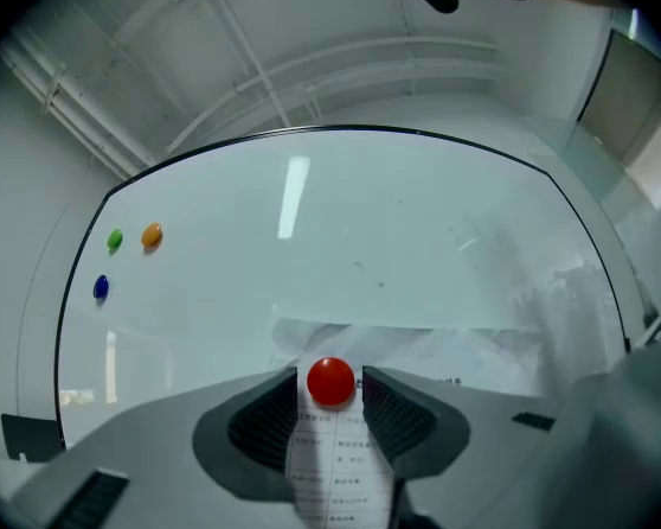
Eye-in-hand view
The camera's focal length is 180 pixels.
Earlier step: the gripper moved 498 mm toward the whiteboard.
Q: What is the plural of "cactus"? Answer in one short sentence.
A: The plural of "cactus" is "cacti" or "cactuses".
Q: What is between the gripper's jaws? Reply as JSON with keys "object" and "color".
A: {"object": "round magnet", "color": "red"}
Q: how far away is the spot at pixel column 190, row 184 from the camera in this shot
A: 192 mm
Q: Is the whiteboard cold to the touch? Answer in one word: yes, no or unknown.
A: Unknown
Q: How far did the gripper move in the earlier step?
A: The gripper moved 498 mm in the earlier step.
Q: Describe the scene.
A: A gripper reaches toward a large whiteboard with a dark frame, where a round red piece sits over a sheet of printed paper. Three more small colored pieces are on the left side of the board. White pipes or beams run across the ceiling above.
